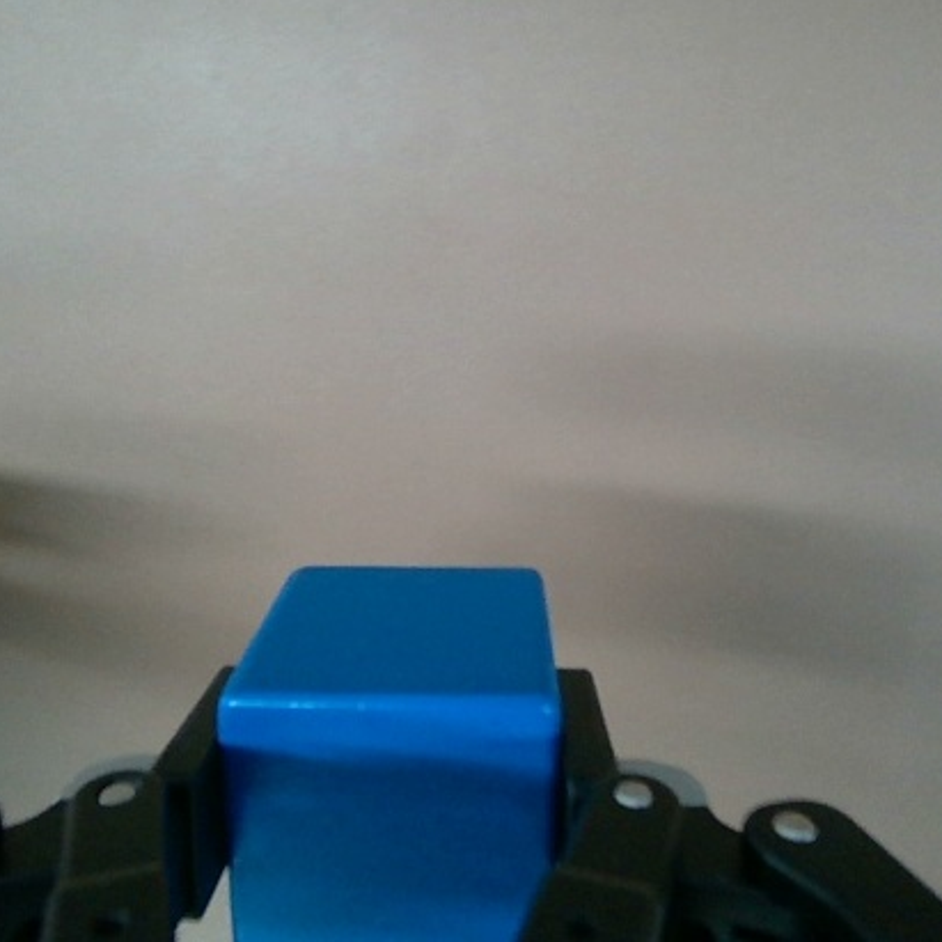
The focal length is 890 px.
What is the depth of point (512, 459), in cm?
34.4
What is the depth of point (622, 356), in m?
0.332
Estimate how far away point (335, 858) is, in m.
0.127
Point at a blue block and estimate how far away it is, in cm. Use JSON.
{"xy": [388, 707], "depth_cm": 12.3}
